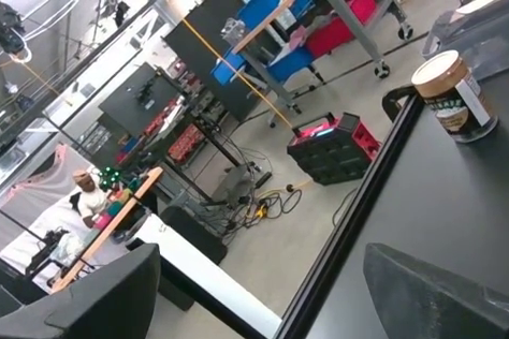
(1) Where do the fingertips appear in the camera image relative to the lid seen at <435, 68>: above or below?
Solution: below
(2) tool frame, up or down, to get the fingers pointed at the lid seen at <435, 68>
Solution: up
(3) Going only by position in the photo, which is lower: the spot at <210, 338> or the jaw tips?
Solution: the spot at <210, 338>
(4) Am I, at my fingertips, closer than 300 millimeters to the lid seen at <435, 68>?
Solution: no
